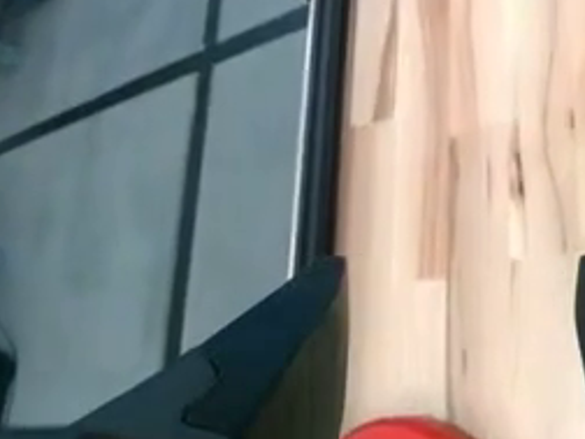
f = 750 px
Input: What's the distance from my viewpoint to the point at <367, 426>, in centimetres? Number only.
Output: 43.8
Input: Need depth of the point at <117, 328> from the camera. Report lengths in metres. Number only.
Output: 2.398
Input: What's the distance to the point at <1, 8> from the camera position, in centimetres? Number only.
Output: 374.8
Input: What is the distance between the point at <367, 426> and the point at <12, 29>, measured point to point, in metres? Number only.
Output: 3.611
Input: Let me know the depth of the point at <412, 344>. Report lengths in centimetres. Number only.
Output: 45.8
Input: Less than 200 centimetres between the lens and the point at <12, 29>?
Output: No.
